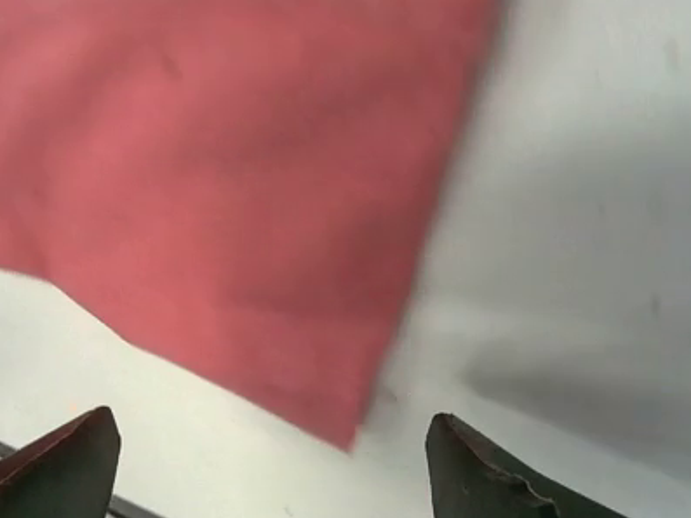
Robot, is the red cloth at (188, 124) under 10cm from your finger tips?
yes

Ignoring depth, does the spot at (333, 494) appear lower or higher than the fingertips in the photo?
lower

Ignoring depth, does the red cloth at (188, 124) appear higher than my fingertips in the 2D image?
yes

